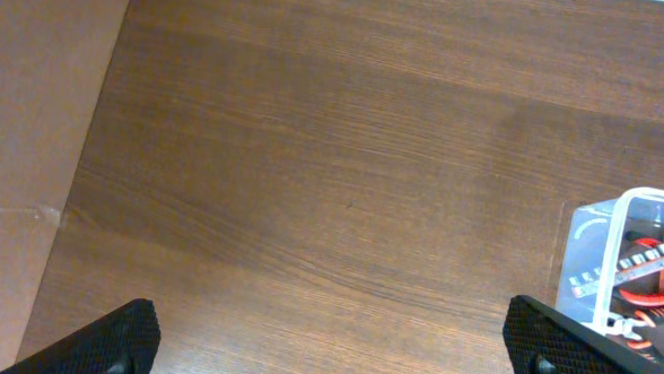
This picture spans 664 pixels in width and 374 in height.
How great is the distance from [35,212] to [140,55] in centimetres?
23.7

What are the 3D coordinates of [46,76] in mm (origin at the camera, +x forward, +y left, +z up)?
(426, 332, 129)

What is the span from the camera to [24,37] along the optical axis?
0.394 m

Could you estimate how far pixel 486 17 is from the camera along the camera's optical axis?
450 millimetres

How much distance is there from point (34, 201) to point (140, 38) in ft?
0.810

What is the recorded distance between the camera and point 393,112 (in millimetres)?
447

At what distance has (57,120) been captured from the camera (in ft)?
1.473

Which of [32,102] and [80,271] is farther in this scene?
[80,271]

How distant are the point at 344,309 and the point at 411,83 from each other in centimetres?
28.2

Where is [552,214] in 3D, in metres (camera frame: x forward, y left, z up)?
(0.411, -0.251, -0.031)

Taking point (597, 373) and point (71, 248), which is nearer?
point (597, 373)

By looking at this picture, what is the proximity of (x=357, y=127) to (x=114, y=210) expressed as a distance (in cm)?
32.6

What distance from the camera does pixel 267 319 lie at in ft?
1.413

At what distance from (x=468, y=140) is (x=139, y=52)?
445 millimetres

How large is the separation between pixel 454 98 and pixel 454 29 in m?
0.090

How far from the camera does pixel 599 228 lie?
0.403 meters

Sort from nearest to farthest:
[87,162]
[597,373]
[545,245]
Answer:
[597,373]
[545,245]
[87,162]

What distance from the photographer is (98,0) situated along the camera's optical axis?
0.469 metres

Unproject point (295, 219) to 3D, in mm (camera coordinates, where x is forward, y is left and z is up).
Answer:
(443, 44, -39)

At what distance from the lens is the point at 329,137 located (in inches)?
17.79

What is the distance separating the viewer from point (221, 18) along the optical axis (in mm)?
490

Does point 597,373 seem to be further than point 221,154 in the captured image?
No

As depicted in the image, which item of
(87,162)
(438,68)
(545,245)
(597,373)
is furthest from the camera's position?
(87,162)
